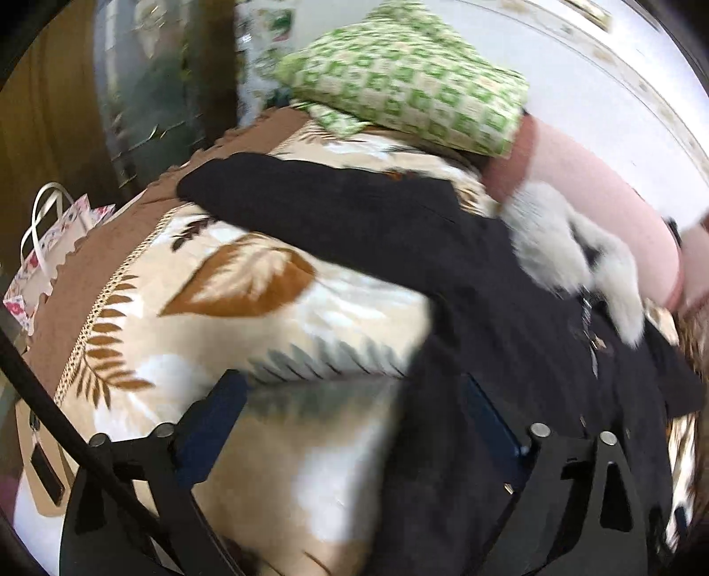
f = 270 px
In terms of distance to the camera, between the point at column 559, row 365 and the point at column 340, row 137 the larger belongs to the point at column 340, row 137.
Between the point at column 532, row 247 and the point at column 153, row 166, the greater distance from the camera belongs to the point at column 153, row 166.
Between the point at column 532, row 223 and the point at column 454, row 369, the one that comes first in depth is the point at column 454, row 369.
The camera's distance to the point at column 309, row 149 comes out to 37 centimeters.
